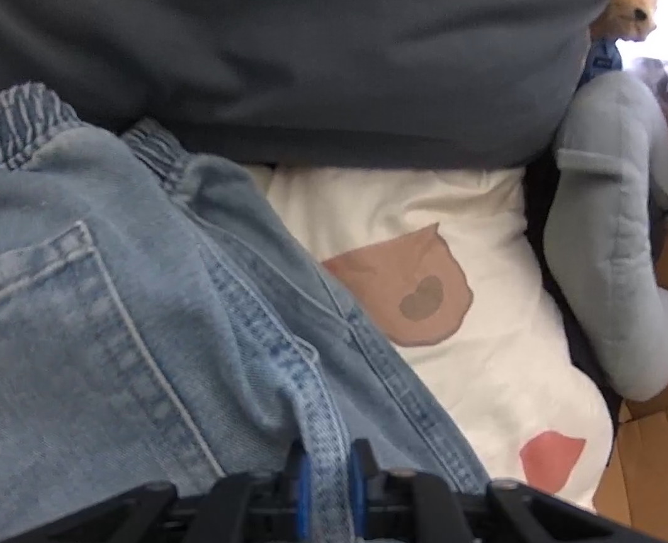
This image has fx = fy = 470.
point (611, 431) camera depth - 0.316 meters.
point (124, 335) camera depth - 0.120 meters.
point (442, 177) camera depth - 0.273 meters.
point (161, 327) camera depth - 0.124 meters.
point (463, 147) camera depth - 0.270 meters.
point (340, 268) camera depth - 0.246 meters.
